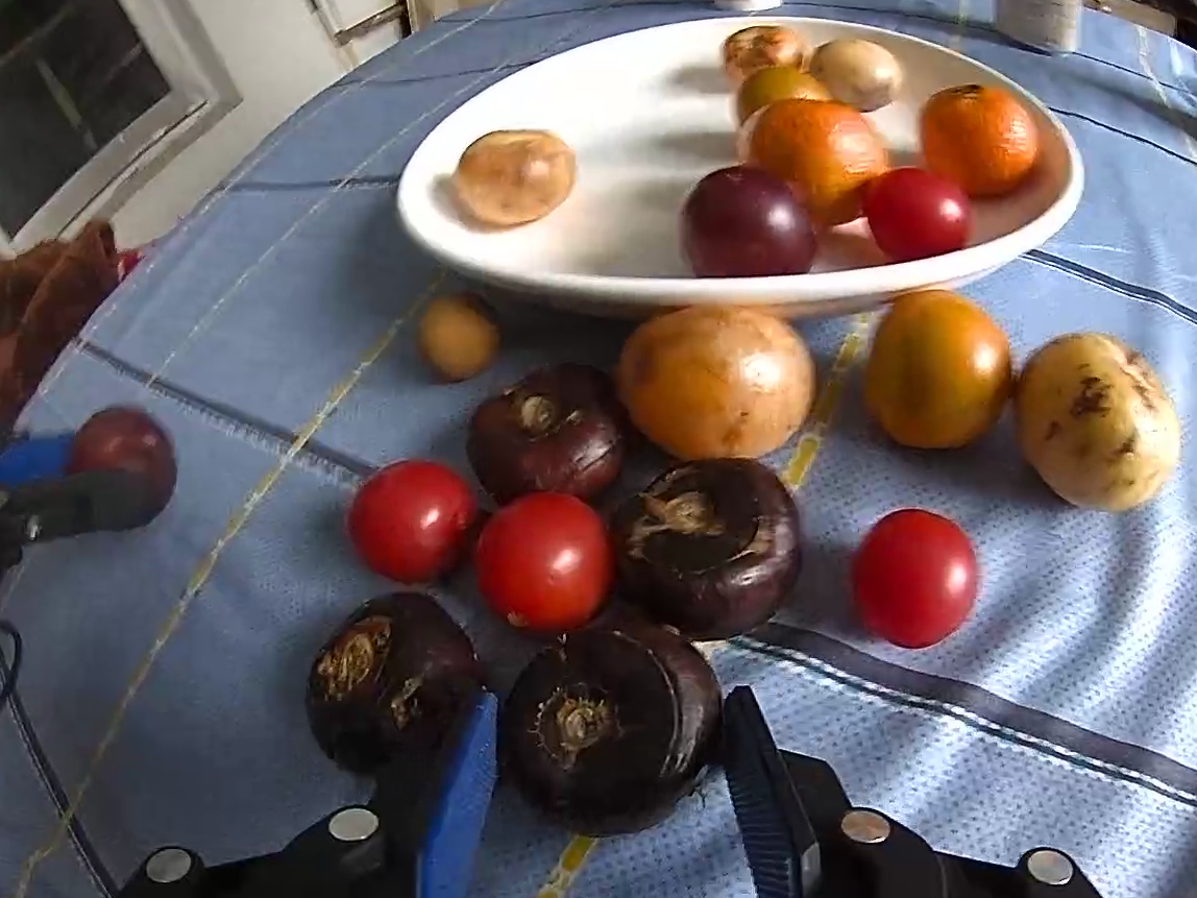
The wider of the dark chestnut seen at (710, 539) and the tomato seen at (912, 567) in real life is the dark chestnut.
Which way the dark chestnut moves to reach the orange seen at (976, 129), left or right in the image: right.
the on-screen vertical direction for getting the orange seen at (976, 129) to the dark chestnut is down
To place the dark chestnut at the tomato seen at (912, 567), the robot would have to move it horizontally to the right in the image.
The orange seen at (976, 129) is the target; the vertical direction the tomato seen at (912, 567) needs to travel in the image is up.
